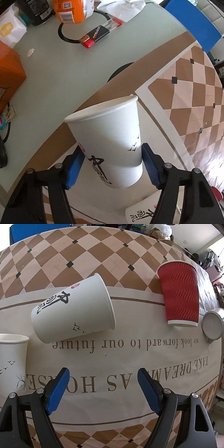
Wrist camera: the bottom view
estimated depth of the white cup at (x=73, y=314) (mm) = 98
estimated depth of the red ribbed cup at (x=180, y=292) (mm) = 139
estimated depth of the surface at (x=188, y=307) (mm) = 136
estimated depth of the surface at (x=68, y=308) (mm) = 95
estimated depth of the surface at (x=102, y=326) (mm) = 114
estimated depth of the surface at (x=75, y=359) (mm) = 153
